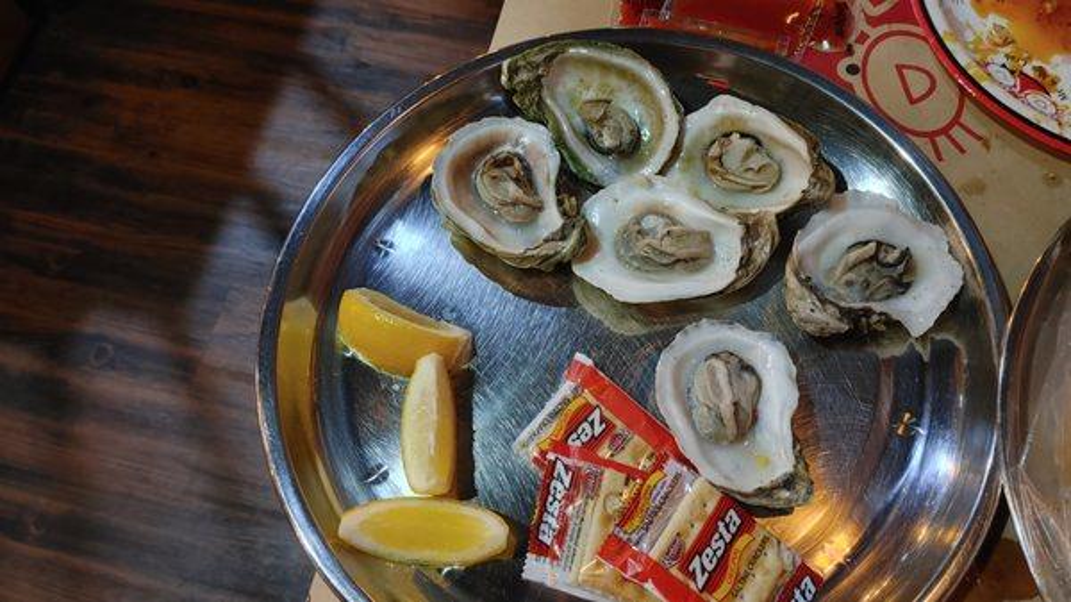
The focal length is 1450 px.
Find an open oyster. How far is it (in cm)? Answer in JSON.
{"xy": [668, 243], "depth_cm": 70.4}
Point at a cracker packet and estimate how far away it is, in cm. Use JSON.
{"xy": [597, 422], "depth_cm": 69.2}
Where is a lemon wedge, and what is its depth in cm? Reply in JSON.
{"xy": [425, 531], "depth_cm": 66.9}
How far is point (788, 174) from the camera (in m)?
0.714
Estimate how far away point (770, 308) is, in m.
0.714
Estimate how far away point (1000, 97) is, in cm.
73.3
